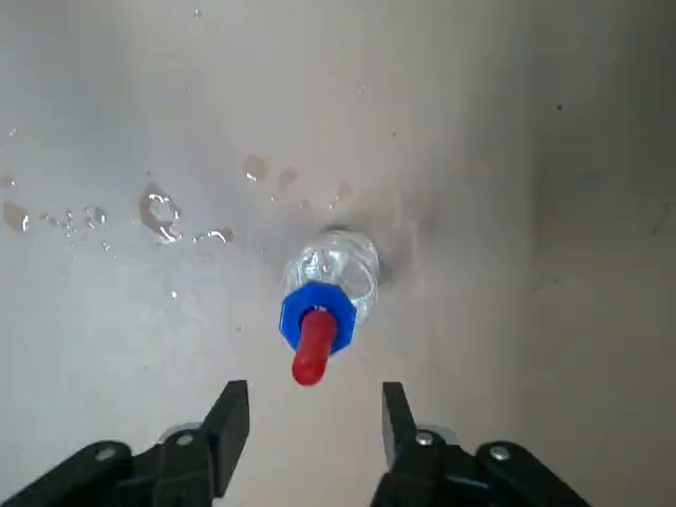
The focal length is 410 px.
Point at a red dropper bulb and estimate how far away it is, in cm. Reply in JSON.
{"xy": [318, 326], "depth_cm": 17.6}
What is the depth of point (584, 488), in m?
0.305
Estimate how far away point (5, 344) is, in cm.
33.6
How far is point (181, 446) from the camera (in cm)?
10.3
